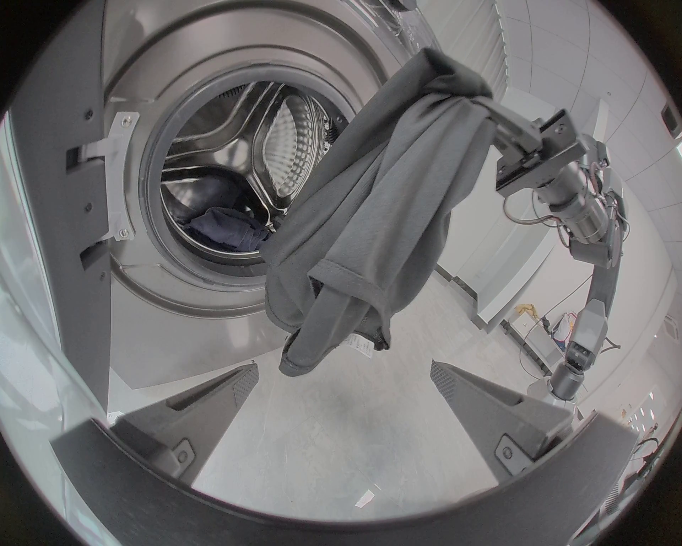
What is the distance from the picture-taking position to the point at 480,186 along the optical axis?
1.865 m

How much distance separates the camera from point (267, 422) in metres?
0.359

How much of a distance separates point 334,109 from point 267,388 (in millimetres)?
611

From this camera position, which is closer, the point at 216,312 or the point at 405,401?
the point at 216,312

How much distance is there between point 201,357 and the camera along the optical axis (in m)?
0.320

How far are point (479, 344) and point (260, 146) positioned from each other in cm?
183.5

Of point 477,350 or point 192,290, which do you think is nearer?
point 192,290

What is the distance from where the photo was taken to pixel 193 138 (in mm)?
276

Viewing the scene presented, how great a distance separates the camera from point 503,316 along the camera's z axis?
136.3 cm

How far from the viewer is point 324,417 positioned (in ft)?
1.423

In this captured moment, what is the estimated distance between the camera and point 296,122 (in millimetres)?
415

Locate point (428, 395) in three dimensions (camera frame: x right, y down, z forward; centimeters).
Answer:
(37.1, 51.6, 64.1)

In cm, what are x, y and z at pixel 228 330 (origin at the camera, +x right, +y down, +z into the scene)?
(-22.5, 11.4, 32.5)

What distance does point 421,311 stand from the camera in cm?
121.7

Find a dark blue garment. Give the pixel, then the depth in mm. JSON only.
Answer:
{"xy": [223, 228], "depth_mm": 377}

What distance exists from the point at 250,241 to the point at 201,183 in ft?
0.689

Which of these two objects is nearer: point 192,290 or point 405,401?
point 192,290

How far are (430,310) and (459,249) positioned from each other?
1.422 meters
